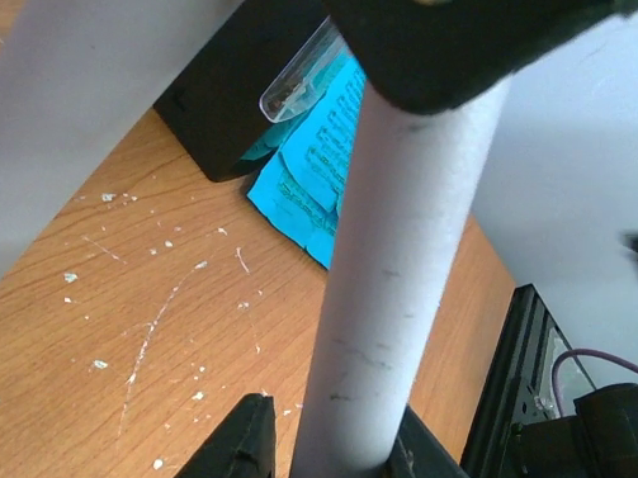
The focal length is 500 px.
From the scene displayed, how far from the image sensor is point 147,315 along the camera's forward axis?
0.27 m

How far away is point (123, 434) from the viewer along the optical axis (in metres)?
0.23

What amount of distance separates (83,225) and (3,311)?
0.205 feet

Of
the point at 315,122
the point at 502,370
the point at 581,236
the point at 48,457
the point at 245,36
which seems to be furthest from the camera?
the point at 581,236

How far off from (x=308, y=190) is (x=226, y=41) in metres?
0.15

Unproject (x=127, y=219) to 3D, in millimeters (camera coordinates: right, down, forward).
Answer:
(-111, -11, 285)

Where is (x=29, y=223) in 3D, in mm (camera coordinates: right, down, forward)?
(-50, -3, 84)

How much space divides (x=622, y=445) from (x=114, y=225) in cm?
40.7

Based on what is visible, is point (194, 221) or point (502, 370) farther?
point (502, 370)

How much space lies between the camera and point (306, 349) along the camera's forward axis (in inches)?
13.57

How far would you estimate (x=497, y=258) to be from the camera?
27.31 inches

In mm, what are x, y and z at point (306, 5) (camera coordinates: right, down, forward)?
(-7, -134, 284)

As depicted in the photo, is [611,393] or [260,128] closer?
[260,128]

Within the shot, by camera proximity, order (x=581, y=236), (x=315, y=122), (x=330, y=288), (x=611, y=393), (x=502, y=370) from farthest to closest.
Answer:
1. (x=581, y=236)
2. (x=502, y=370)
3. (x=315, y=122)
4. (x=611, y=393)
5. (x=330, y=288)

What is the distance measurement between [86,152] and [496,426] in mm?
485

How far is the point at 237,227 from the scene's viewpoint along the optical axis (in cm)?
34.9

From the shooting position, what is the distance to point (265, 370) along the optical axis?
0.31m

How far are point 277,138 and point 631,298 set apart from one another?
0.58 m

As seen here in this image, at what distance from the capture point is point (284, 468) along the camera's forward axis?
28.9 cm

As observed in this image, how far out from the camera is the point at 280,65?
30.3 cm

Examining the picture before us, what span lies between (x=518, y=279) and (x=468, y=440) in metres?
0.35

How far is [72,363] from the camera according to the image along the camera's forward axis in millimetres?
229

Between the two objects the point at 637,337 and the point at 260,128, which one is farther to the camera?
the point at 637,337
